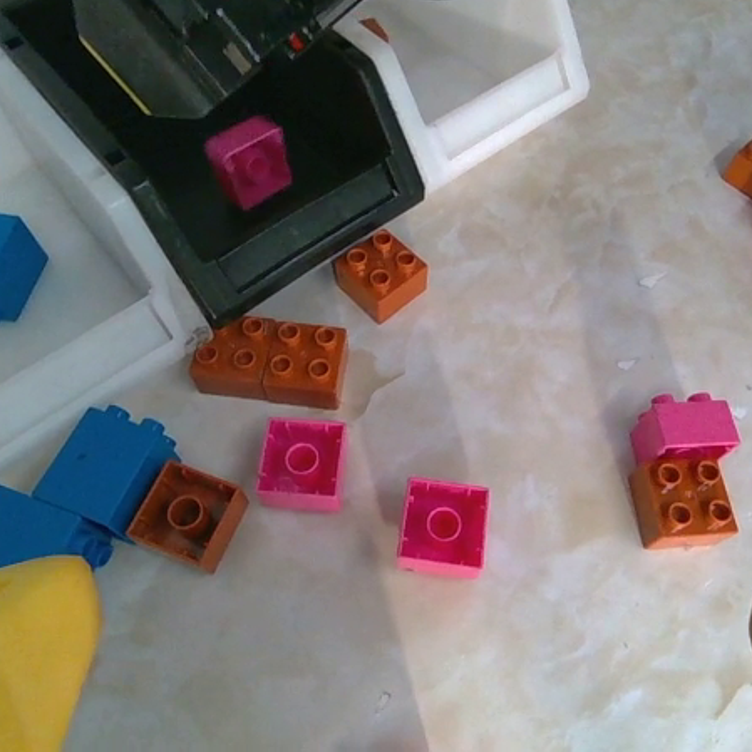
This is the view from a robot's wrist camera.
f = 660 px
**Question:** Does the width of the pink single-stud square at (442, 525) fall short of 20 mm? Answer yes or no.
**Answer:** no

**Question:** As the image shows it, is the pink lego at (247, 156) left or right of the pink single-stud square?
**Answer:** left

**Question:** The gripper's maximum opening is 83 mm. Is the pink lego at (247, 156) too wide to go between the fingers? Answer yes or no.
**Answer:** no

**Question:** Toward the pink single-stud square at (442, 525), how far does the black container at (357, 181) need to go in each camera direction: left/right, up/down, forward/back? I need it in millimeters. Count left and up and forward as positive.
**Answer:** -37, -144, -53

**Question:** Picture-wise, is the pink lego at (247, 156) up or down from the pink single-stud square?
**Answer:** up

